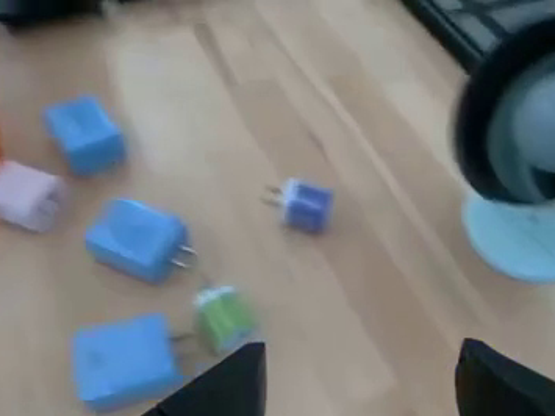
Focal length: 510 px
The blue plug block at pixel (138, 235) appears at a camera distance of 0.353 m.
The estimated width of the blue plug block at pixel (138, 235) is 0.059 m.
